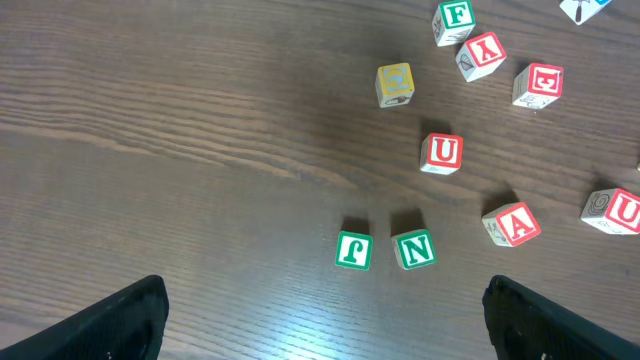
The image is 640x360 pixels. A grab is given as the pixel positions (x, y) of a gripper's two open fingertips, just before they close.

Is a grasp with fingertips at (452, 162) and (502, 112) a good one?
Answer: No

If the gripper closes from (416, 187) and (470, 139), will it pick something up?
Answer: Yes

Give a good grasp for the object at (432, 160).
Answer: [[409, 153], [464, 161]]

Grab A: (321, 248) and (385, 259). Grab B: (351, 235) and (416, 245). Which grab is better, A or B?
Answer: A

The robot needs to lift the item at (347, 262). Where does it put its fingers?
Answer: [[326, 245], [380, 253]]

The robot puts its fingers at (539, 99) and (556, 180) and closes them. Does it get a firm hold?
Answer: No

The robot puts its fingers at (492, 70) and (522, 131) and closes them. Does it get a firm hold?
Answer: No

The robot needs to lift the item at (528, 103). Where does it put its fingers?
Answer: [[523, 54], [543, 130]]

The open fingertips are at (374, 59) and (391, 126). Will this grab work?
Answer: Yes

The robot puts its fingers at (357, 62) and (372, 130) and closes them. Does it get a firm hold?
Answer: No

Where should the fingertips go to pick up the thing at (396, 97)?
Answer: [[366, 94], [417, 86]]

